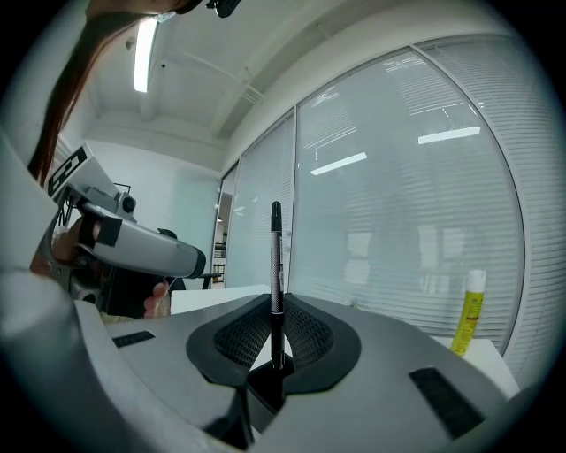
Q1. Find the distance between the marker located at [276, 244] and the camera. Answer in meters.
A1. roughly 0.110 meters

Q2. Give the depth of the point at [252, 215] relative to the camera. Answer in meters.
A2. roughly 1.223 meters

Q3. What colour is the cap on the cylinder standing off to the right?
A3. The cap is white.

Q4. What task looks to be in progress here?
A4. Gripping a pen-like object upright

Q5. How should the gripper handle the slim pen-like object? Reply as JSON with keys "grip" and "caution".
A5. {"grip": "close both jaws evenly around the barrel with light force", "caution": "keep it upright and avoid sudden moves so it doesn't slip or tilt"}

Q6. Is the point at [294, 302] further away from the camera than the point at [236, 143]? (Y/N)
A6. N

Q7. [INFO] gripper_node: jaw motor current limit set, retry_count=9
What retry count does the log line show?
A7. The log line shows a retry count of 9.

